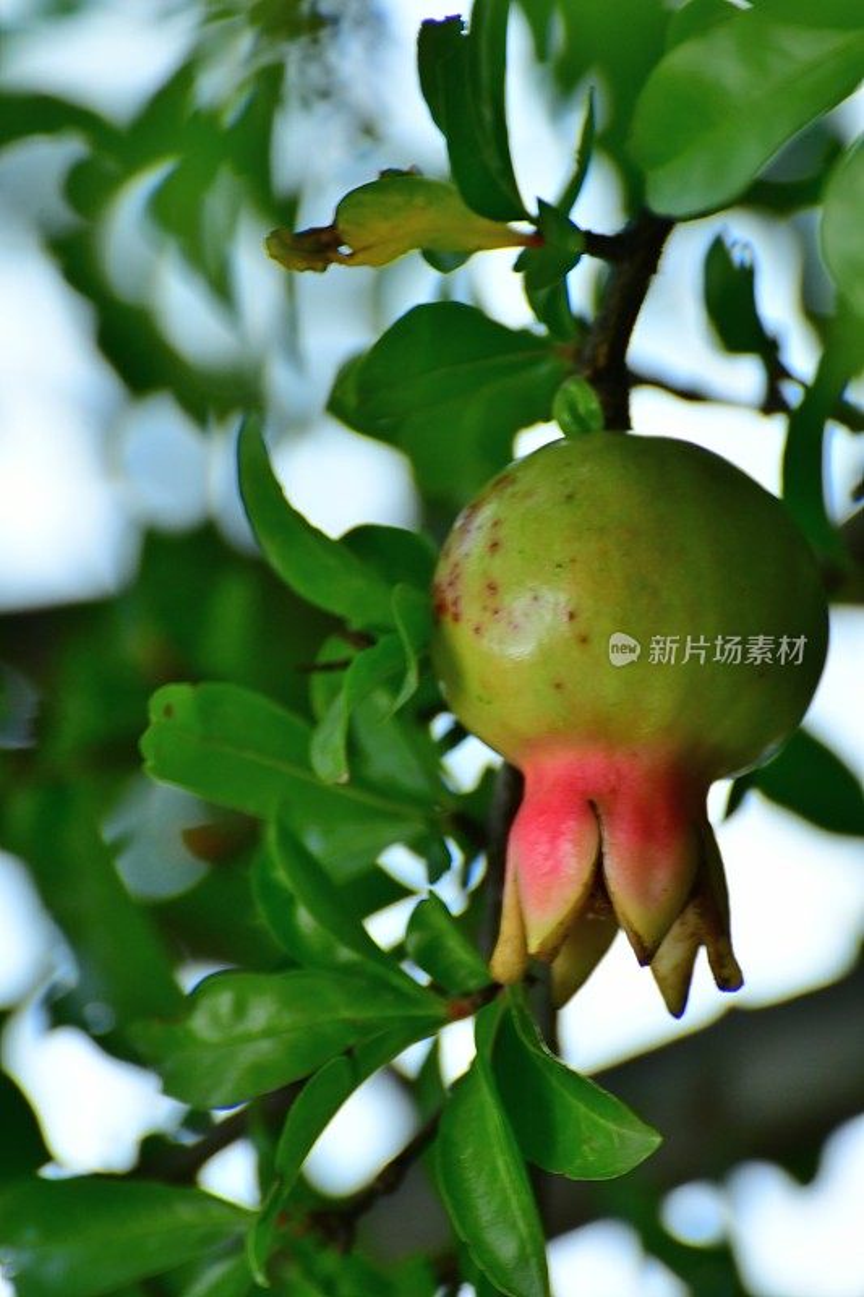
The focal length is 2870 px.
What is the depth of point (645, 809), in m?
0.40
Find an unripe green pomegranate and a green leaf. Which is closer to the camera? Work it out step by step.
Unripe green pomegranate: at (623, 686), depth: about 39.1 cm
Green leaf: at (273, 1028), depth: about 43.4 cm
Depths: 39.1 < 43.4
Answer: unripe green pomegranate
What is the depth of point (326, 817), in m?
0.48
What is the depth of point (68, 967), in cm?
53.4
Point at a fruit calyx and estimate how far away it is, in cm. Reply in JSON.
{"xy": [615, 871], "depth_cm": 40.1}
